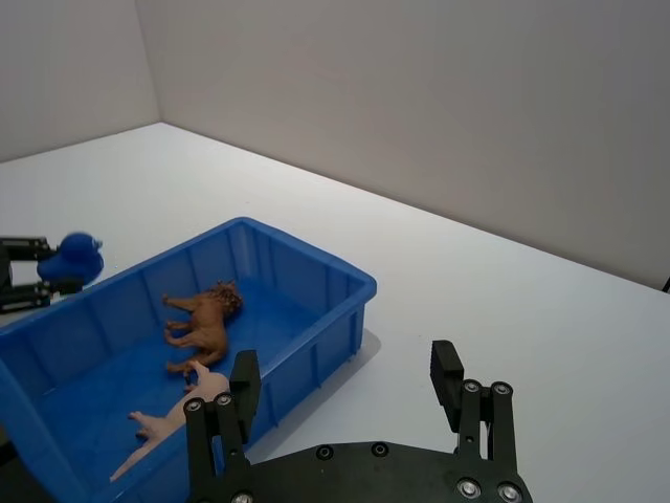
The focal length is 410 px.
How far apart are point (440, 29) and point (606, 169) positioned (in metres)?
0.24

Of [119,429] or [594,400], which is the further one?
[594,400]

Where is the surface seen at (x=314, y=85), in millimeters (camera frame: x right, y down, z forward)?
(-28, -254, 627)

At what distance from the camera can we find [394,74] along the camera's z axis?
1.761 ft

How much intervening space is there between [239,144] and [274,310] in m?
0.50

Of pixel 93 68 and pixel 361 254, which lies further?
pixel 93 68

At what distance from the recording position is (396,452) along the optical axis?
0.12 meters

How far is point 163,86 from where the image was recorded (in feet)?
2.94

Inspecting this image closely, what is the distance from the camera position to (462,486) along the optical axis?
0.10 metres

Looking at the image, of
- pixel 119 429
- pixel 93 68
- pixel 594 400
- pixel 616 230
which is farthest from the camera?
pixel 93 68

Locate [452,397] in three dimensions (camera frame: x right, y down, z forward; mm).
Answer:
(43, 53, 148)

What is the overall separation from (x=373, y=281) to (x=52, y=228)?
0.46 metres

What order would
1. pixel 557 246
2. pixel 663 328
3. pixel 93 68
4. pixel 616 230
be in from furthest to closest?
pixel 93 68 > pixel 557 246 > pixel 616 230 > pixel 663 328

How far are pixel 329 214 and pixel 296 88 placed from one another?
224 mm

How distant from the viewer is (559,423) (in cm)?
31.0

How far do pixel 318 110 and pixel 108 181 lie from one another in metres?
0.36

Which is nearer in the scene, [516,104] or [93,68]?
[516,104]

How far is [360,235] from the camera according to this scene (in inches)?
21.08

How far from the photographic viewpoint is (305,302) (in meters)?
0.41

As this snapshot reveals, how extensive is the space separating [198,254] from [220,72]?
491 mm

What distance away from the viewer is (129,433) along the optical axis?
303 millimetres

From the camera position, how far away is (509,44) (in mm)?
435

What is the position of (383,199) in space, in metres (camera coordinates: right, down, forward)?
(0.076, -0.078, 0.619)
